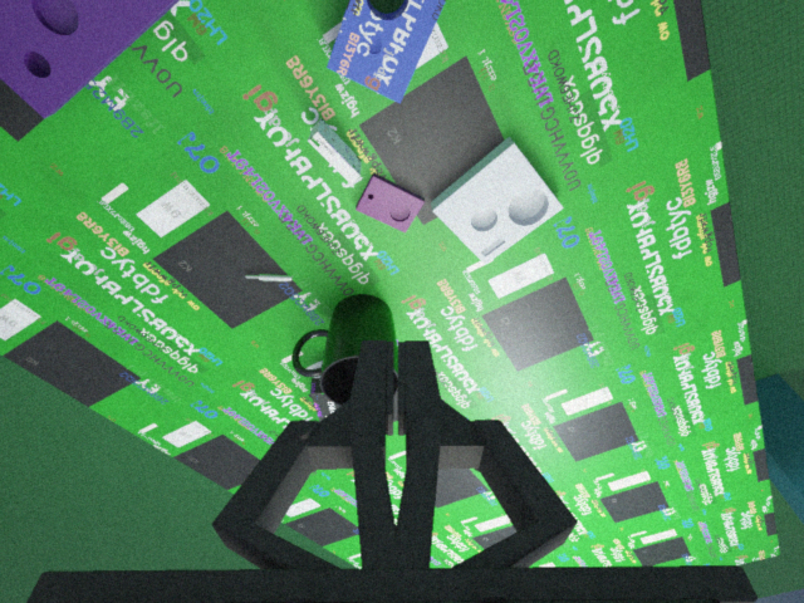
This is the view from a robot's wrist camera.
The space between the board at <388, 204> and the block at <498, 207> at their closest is 1 centimeter.
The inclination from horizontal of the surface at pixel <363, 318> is 88°.
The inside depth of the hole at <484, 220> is 1 centimeter.
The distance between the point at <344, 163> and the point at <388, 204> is 8 centimeters.
